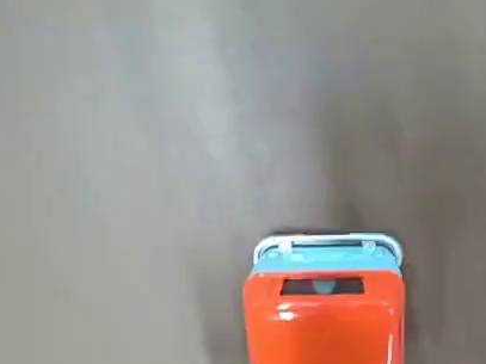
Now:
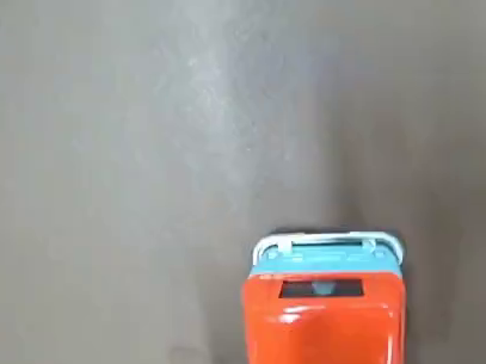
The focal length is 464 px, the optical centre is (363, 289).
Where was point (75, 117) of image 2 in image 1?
[169, 333]
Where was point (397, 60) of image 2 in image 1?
[438, 277]
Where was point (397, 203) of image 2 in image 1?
out of view
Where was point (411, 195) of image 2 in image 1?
out of view
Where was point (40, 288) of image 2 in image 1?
out of view
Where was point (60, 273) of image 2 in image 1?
out of view
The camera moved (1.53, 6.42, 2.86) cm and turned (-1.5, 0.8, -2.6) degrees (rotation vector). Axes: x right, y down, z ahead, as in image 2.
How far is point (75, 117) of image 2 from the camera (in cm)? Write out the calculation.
In image 1: (169, 333)
Lens distortion: small
With the camera's turn undone = (169, 333) rotated by (1.5, -0.8, 2.6) degrees = (160, 312)
Shift in y = 312 − 117 = 195 px
Pixels from centre = 312 − 289 = 23 px
Depth = (focal length × move down − pixels from centre × move ahead) ÷ shift = (464 × 6.42 − 23 × 2.86) ÷ 195 = (2978.88 − 65.78) ÷ 195 = 2913.1 ÷ 195 = 14.9 cm
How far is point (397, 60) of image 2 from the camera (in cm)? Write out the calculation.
In image 1: (438, 277)
Lens distortion: small
With the camera's turn undone = (438, 277) rotated by (1.5, -0.8, 2.6) degrees = (432, 268)
Shift in y = 268 − 60 = 208 px
Pixels from centre = 268 − 289 = -21 px
Depth = (focal length × move down − pixels from centre × move ahead) ÷ shift = (464 × 6.42 − (-21) × 2.86) ÷ 208 = (2978.88 − (-60.06)) ÷ 208 = 3038.94 ÷ 208 = 14.6 cm
